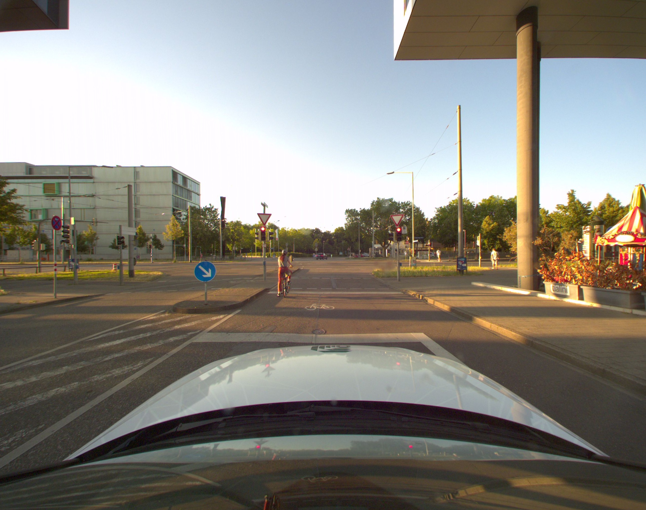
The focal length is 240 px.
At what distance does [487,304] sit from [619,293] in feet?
8.82

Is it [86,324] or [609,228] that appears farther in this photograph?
[609,228]

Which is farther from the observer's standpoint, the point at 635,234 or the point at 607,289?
the point at 635,234

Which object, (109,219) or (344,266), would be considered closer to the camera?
(344,266)

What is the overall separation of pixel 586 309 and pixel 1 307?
56.1ft

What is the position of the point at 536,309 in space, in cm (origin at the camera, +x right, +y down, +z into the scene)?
(523, 138, 606)

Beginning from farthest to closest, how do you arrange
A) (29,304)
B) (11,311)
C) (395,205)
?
(395,205) > (29,304) > (11,311)

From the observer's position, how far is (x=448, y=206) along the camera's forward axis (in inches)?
2670

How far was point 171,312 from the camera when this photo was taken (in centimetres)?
663

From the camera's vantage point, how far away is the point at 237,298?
788 centimetres

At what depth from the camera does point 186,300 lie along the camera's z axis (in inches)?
301

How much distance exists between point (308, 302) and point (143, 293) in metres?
8.37

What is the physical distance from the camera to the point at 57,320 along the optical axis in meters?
6.34

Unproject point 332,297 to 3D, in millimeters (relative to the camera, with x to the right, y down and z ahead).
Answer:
(174, 1596, 8953)

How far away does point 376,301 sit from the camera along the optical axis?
8079 mm

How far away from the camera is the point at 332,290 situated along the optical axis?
1052cm

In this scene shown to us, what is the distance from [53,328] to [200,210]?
244 ft

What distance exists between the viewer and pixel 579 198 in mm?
22185

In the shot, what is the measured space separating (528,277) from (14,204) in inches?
1618

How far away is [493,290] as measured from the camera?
30.3 ft

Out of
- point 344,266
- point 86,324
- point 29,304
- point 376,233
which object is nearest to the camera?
point 86,324

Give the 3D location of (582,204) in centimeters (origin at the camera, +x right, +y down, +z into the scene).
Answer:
(2311, -438, 2194)

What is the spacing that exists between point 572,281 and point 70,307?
618 inches
